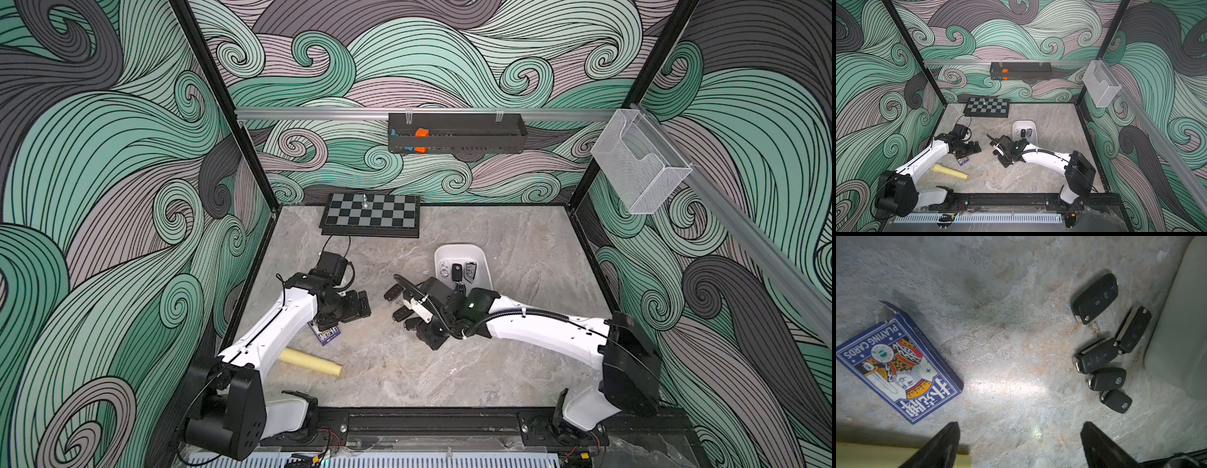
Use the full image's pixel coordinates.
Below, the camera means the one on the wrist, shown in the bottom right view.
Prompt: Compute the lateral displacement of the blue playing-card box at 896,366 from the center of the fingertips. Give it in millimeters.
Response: 110 millimeters to the left

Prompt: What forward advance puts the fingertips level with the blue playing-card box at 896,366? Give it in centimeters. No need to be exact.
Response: 4 centimeters

